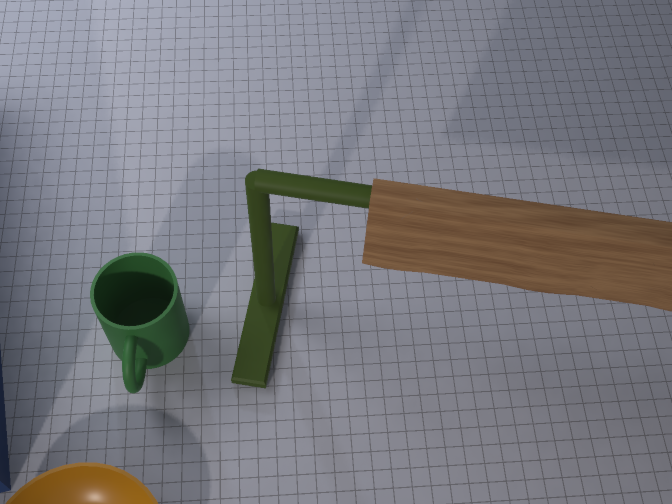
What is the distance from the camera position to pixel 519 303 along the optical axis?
30.81 inches

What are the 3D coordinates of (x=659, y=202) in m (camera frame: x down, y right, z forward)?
(-0.049, 0.319, 0.843)

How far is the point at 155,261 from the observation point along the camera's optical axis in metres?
0.703

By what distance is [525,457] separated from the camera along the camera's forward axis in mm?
712

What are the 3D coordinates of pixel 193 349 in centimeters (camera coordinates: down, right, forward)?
(8.6, -12.5, 74.9)

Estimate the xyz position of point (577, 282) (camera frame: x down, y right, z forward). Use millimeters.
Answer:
(22, 177, 629)

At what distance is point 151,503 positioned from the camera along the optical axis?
652 mm

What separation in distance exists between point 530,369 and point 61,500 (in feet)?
1.329

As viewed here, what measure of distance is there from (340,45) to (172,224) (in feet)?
0.925

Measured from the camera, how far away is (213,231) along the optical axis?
0.809 m

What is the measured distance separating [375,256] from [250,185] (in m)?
0.110

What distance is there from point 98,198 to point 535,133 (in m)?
0.444

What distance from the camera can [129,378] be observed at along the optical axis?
670mm

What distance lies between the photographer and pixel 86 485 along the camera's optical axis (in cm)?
67.1

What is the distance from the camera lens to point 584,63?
93.0 centimetres

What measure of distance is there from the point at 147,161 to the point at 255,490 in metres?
0.345

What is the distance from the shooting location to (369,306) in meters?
0.776
